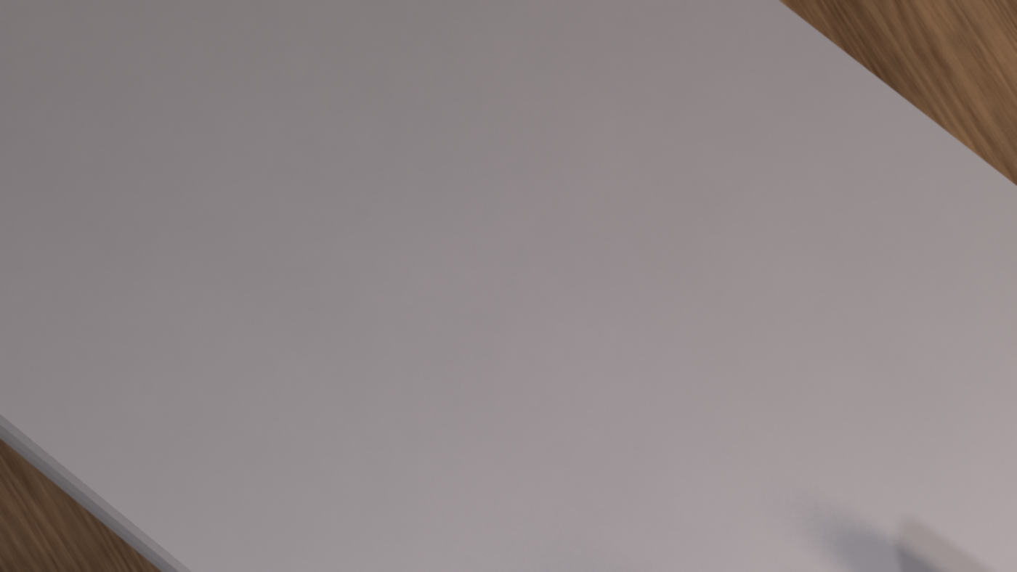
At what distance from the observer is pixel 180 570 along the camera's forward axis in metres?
1.128

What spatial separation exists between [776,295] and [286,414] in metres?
0.139

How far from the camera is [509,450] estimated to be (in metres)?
0.963

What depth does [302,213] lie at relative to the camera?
975mm

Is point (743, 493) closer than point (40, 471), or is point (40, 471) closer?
point (743, 493)

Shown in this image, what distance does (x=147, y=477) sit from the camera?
962mm

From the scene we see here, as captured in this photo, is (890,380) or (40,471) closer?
(890,380)

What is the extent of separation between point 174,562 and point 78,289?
0.180m

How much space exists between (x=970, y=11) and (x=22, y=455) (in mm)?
447

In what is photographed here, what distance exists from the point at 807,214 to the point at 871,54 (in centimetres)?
55.0

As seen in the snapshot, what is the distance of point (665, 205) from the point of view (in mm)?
975

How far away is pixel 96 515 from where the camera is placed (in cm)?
147.3

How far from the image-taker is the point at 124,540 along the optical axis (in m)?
1.471

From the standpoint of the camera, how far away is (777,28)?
0.984 m

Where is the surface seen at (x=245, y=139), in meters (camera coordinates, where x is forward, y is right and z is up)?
(0.979, -0.073, 0.041)

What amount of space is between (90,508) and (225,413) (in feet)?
1.709

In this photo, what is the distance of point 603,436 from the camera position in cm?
96.4

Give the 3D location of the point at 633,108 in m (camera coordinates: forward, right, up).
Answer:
(0.980, 0.035, 0.049)

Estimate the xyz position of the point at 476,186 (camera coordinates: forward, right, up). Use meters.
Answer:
(0.976, -0.009, 0.028)
